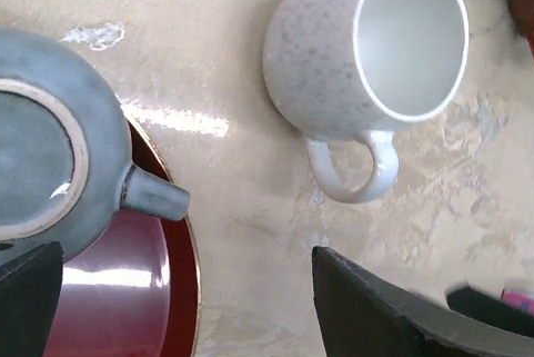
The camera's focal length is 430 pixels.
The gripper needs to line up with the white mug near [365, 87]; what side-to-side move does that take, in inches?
right by 3.2
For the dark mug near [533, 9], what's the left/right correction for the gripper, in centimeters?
right by 25.8
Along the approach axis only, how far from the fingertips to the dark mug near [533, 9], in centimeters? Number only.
23.8
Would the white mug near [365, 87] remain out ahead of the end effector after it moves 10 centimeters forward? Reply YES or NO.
NO
